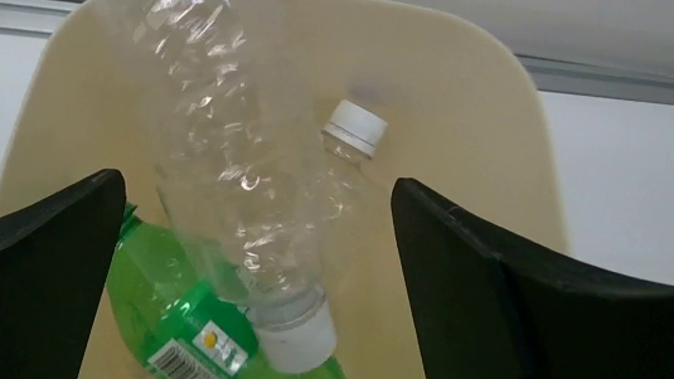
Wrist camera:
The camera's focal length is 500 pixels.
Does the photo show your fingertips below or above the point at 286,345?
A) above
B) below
A
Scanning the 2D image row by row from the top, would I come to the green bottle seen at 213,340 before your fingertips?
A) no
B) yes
A
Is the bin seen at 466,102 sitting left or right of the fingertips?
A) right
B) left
A
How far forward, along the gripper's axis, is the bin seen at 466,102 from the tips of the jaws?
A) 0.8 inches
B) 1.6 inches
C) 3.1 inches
C
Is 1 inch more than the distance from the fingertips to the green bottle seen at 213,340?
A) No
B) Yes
A
